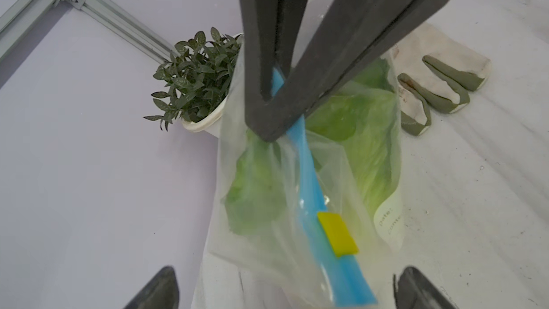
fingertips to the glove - 33 cm
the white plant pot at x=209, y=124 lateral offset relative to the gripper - left: 12 cm
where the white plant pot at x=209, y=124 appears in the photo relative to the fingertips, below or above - above
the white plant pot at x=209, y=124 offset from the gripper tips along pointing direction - 31 cm
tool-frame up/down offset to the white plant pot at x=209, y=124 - down: 11 cm
